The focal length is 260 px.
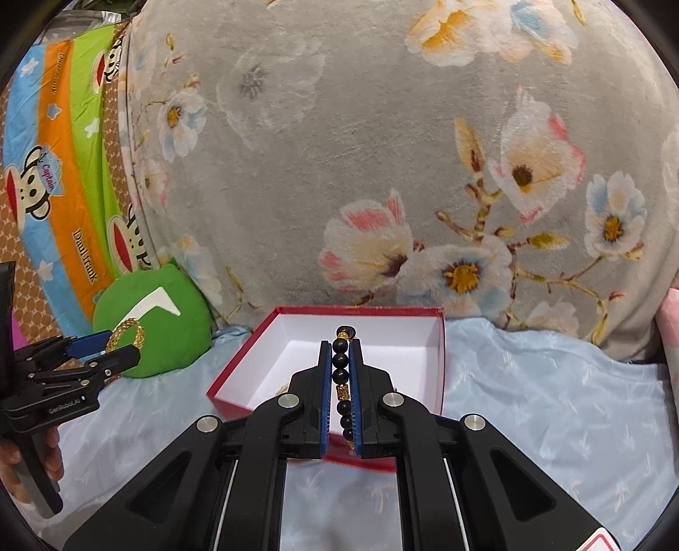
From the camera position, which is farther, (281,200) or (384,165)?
(281,200)

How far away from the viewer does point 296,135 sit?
0.364 metres

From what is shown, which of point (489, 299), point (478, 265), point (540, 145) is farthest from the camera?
point (489, 299)

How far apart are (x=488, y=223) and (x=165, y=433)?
65.4 cm

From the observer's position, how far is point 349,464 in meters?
0.296

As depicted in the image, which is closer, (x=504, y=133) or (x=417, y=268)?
(x=504, y=133)

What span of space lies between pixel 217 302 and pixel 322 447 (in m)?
0.645

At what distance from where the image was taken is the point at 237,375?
405mm

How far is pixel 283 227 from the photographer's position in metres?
0.471

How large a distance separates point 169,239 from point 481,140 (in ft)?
2.385

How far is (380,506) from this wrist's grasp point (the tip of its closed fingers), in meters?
0.254

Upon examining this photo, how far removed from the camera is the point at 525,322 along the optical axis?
0.420 m

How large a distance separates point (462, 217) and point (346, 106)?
0.788ft

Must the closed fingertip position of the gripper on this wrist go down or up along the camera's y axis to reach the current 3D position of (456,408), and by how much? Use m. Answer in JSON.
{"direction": "down", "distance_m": 0.153}

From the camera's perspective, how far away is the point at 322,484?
0.270 metres

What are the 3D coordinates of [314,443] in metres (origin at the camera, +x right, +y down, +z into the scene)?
(-0.007, 0.043, 0.062)

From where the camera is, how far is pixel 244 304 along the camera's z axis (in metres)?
0.612

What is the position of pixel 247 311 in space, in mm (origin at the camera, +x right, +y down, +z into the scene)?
(-232, 66, 621)

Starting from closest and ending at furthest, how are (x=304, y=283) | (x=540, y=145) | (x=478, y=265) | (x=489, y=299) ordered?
(x=540, y=145), (x=478, y=265), (x=489, y=299), (x=304, y=283)

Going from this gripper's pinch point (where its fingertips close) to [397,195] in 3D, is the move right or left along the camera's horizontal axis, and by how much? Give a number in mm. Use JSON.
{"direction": "right", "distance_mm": 84}

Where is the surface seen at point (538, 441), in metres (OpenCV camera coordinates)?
(0.277, 0.222, 0.241)

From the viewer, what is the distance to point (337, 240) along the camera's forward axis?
1.485ft

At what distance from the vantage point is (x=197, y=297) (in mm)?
622

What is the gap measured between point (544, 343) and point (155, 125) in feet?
3.110

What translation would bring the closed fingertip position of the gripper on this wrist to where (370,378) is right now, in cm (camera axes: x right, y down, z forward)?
(0.9, -0.3, -3.9)

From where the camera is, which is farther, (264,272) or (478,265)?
(264,272)

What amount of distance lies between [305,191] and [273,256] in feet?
0.520
